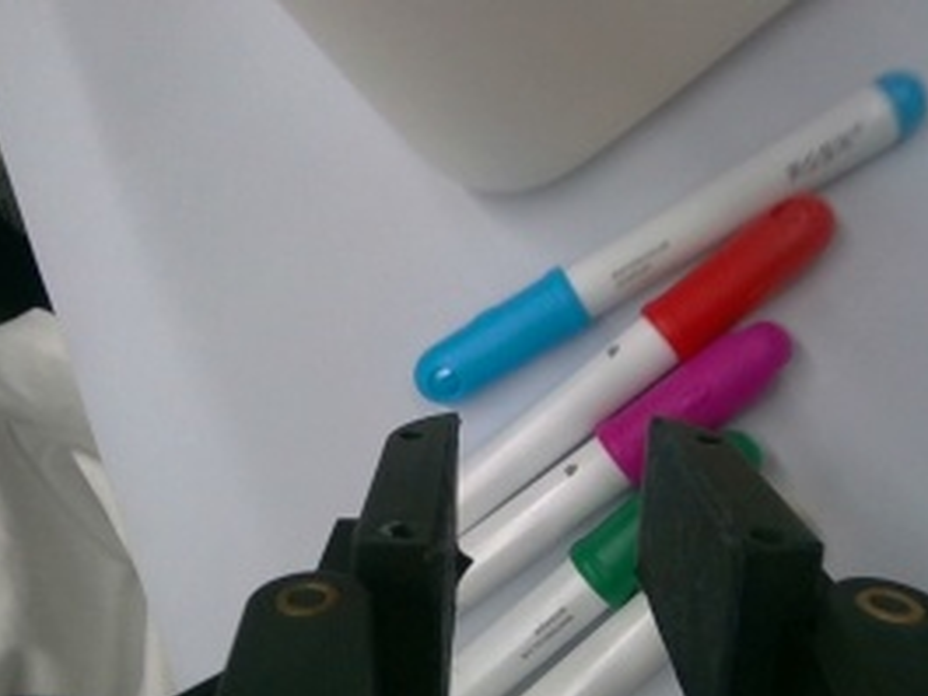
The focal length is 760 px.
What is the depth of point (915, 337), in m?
0.169
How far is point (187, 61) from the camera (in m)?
0.277
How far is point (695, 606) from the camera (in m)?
0.081
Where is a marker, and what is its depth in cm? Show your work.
Location: (838, 141)
Opposite edges: (422, 386), (921, 89)
Apparent span = √((921 − 422)² + (386 − 89)²) = 581 px
True span ≈ 13.5 cm
Distance from the camera = focal length × true span ÷ apparent span = 760 × 13.5 ÷ 581 = 17.7 cm
